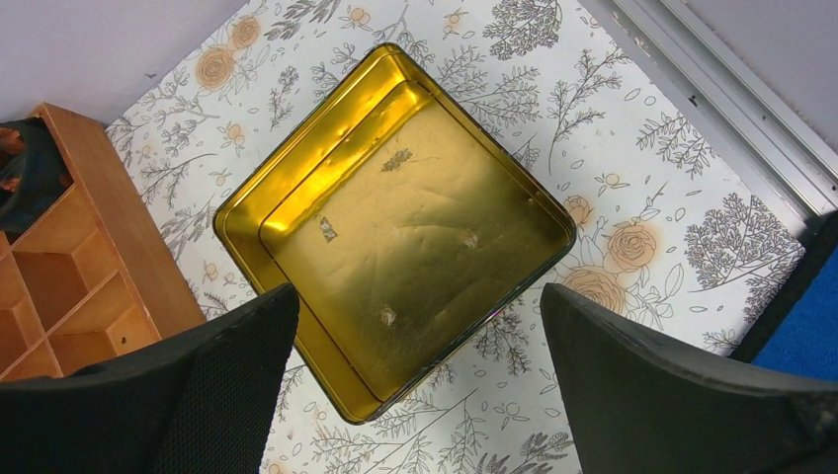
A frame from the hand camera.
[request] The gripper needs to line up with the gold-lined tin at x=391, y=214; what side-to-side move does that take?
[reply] 2.1 cm left.
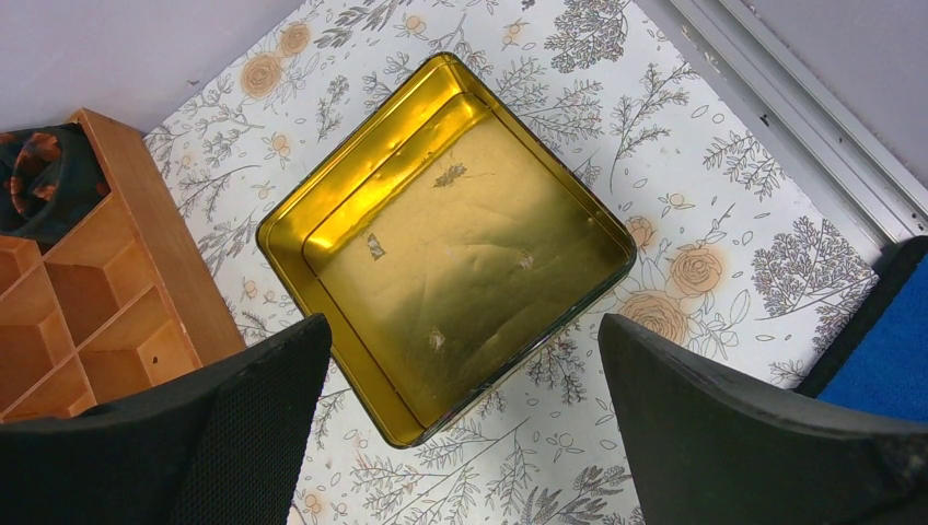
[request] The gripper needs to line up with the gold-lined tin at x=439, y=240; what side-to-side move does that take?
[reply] 1.9 cm left.
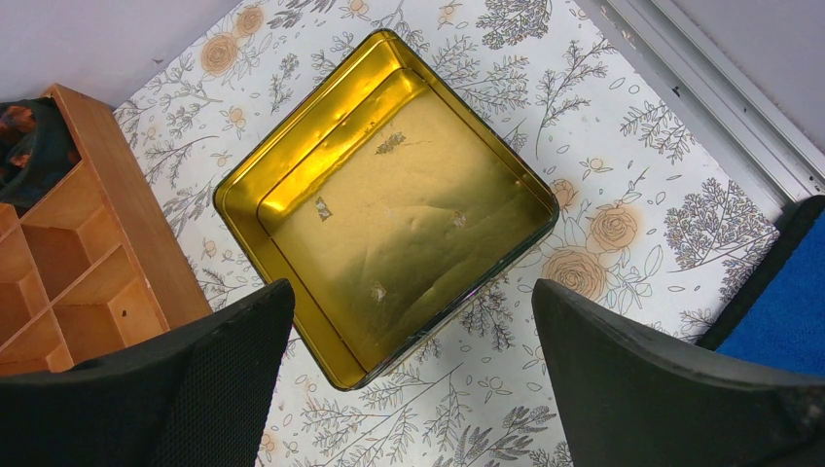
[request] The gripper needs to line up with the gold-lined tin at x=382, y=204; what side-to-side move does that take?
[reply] 2.4 cm left.
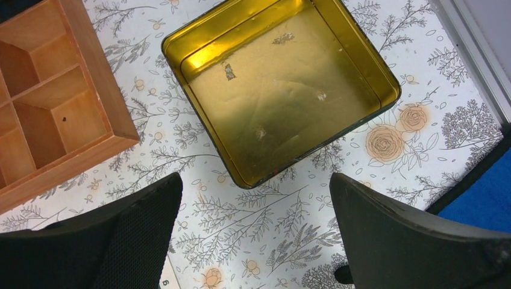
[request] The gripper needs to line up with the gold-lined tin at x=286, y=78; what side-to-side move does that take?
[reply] 3.2 cm right.
